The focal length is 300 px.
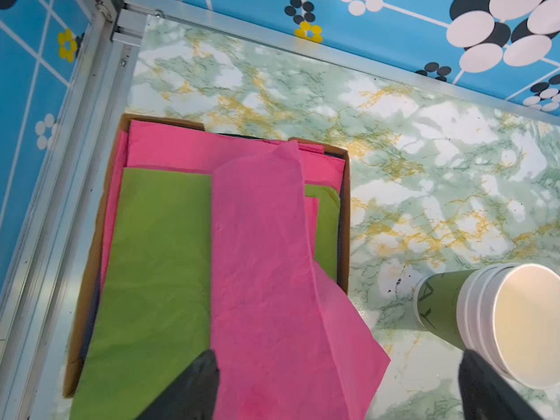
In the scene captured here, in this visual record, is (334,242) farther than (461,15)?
No

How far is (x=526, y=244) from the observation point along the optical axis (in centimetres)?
38.1

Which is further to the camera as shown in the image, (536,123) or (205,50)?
(536,123)

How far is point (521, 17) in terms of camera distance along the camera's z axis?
311 mm

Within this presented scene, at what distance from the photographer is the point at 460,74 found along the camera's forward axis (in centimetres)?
42.0

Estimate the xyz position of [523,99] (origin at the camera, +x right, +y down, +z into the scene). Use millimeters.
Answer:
(413, -176, 438)

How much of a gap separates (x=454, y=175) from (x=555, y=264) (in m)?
0.201

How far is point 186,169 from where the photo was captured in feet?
0.962

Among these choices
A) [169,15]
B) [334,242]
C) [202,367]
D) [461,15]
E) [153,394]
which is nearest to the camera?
[202,367]

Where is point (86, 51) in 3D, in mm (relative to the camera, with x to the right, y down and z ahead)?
(-222, -176, 391)

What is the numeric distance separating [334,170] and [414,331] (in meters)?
0.208

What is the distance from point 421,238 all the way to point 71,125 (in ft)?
1.409

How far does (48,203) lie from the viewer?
0.365 m

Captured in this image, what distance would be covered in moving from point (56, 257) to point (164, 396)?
0.307 m

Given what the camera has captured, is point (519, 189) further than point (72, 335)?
Yes

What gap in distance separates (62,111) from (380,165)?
373 millimetres

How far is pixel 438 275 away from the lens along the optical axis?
1.051 feet

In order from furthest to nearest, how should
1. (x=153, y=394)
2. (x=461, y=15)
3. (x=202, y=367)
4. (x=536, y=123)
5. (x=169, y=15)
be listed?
(x=536, y=123) > (x=169, y=15) > (x=461, y=15) > (x=153, y=394) > (x=202, y=367)

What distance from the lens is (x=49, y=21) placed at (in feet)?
1.084

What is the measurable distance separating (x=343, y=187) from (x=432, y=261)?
163mm

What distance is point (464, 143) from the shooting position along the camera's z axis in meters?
0.395

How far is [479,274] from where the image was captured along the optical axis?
24.7 centimetres

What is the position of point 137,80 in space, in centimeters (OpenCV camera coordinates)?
(-15.0, -13.2, 35.2)
